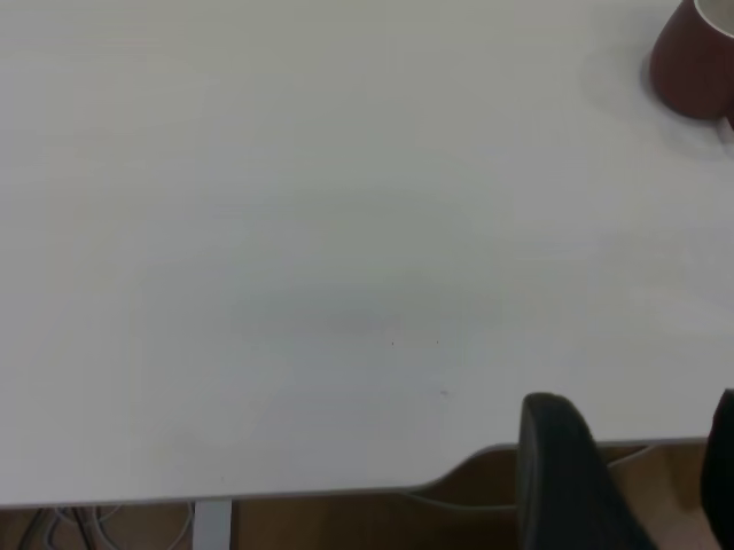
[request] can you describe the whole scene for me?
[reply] the view looks down on a plain white tabletop that's mostly bare, with a dark reddish-brown cup partly cut off at the top right. two black gripper fingers poke in at the bottom right. past the table's edge there's a brown floor with some cables at the bottom left.
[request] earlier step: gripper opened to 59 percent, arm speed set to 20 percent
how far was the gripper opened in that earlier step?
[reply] the gripper was opened to 59 percent.
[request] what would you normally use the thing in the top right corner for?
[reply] it looks like a cup or mug, so it's normally used for drinking.
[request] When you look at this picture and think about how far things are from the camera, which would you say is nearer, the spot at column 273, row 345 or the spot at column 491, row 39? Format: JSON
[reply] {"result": "spot at column 273, row 345"}
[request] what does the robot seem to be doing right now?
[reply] it looks like the gripper is hovering over a mostly empty white table, maybe about to go for the dark red cup, though the exact task isn't clear.
